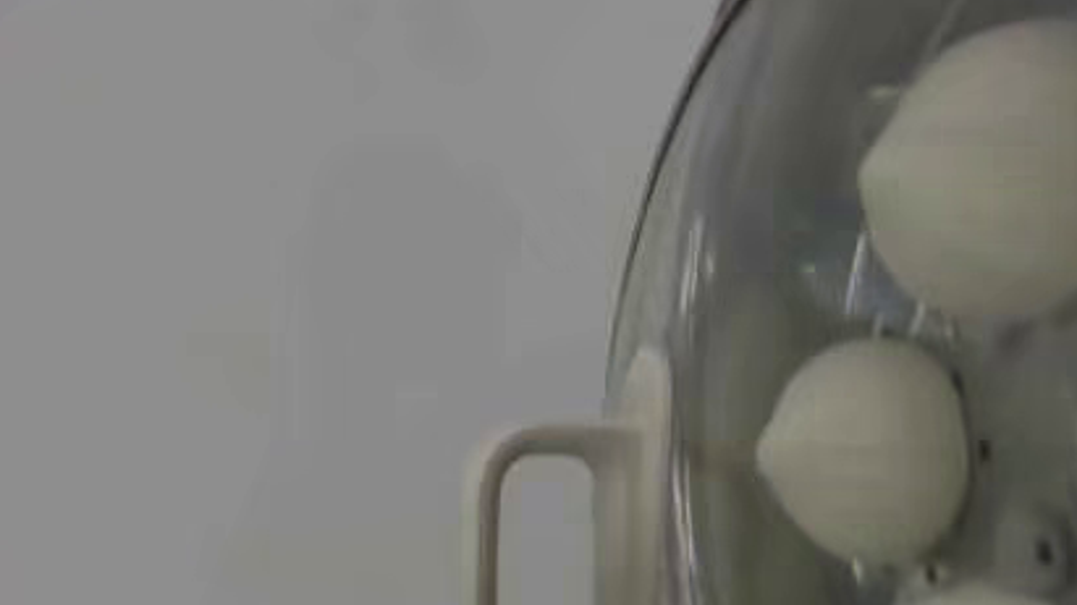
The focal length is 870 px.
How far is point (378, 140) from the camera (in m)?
0.503
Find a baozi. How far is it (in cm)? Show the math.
Position in the image: (871, 449)
Endpoints: (823, 548), (922, 351)
Apparent span = √((922 − 823)² + (548 − 351)²) = 220 px
Real span ≈ 7.1 cm
Depth = focal length × real span ÷ apparent span = 870 × 7.1 ÷ 220 = 28.1 cm
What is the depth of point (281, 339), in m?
0.505
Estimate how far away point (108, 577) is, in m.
0.504
